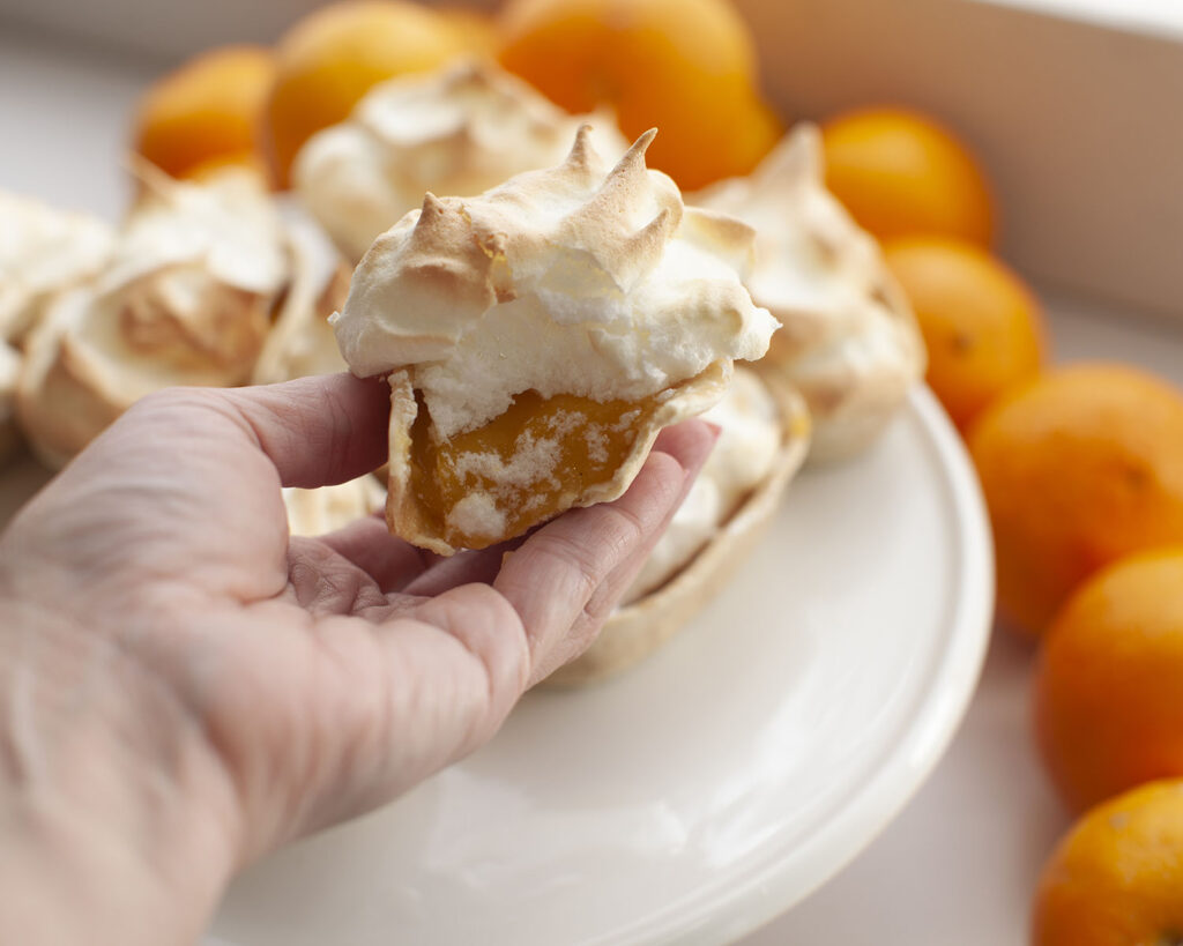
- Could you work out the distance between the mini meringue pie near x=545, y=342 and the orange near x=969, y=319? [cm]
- They're about 22.6cm apart.
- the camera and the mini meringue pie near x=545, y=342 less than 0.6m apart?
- yes
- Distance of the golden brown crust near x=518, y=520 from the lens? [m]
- I'd estimate 0.350m.
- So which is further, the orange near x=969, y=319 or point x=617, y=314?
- The orange near x=969, y=319 is more distant.
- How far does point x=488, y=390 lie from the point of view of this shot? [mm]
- Point x=488, y=390 sits about 349mm away.
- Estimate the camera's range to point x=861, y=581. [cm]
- 45.7cm.
